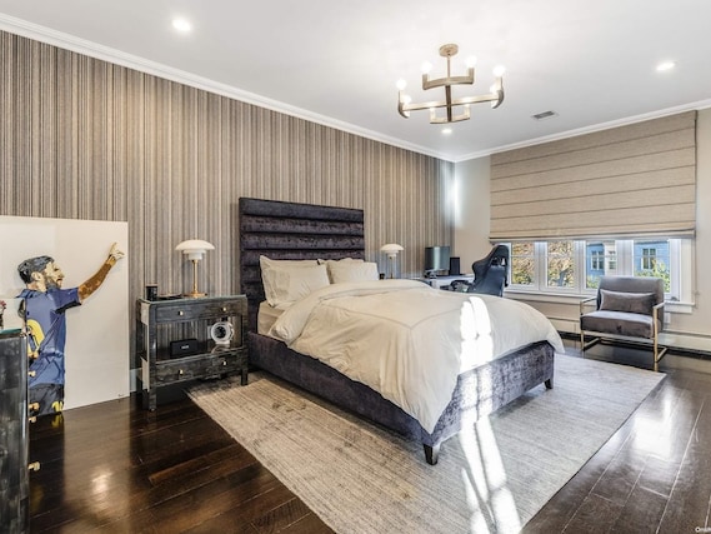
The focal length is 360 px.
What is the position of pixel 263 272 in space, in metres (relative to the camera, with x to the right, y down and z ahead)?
(-0.99, 0.05, 3.79)

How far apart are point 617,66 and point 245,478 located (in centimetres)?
455

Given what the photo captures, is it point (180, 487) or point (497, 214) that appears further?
point (497, 214)

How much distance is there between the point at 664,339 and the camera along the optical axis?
15.4 ft

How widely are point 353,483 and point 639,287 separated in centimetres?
450

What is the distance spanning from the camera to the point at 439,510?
172 centimetres

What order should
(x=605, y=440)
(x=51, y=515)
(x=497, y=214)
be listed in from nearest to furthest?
(x=51, y=515), (x=605, y=440), (x=497, y=214)

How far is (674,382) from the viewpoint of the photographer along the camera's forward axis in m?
3.54

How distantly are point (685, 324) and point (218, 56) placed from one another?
19.6ft

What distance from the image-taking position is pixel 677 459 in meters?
2.20

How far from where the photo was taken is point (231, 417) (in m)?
2.66

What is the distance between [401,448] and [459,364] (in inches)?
25.1

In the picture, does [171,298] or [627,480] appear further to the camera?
[171,298]

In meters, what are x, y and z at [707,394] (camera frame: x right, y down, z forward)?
(3.00, 1.09, 3.22)

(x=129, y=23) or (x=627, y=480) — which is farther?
(x=129, y=23)

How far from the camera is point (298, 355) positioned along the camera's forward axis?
306cm

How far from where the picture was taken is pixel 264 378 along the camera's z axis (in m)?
3.54

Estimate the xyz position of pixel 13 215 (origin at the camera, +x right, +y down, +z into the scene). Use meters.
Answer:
(-2.57, -0.38, 2.59)

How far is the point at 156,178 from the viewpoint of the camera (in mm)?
3278

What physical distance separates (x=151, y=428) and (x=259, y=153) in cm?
289

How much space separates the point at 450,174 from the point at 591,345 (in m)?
3.54

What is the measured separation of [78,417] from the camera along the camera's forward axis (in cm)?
265

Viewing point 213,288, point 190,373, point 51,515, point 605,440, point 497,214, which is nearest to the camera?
point 51,515
